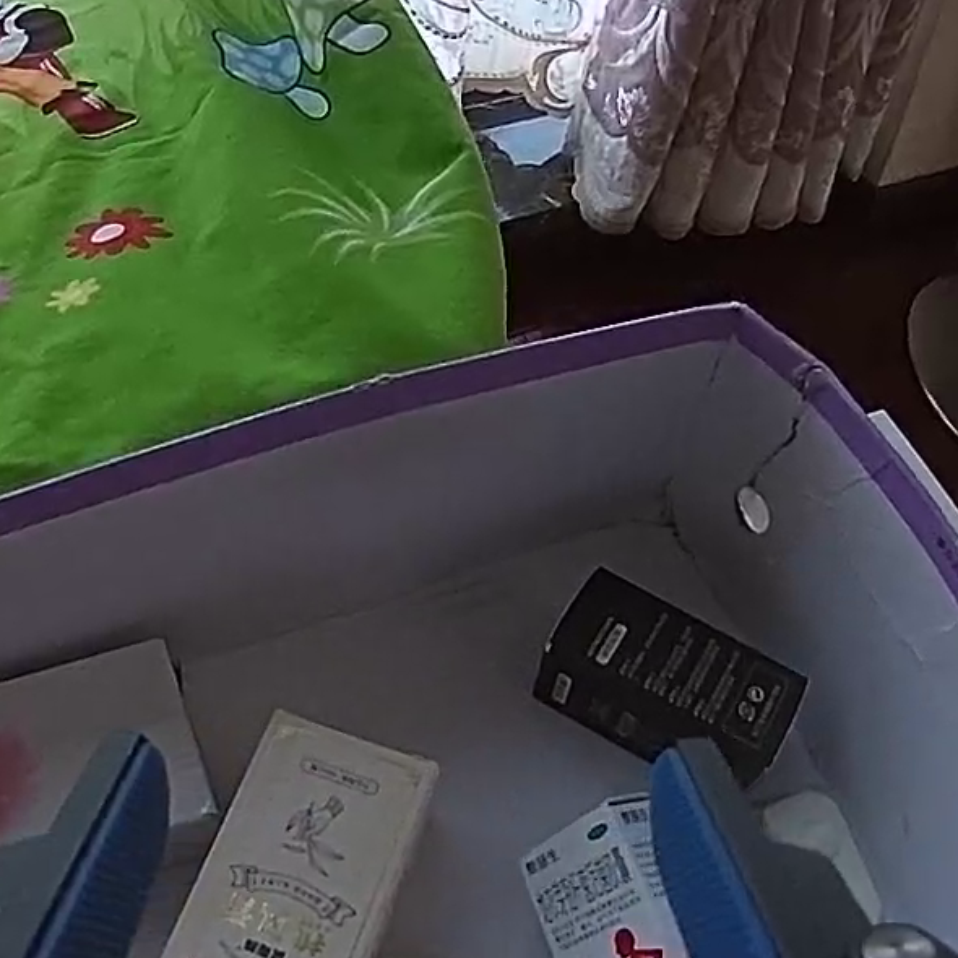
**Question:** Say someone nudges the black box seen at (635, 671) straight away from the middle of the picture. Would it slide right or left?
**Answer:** right

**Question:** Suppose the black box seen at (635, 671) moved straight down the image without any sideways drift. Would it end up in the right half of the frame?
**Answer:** yes

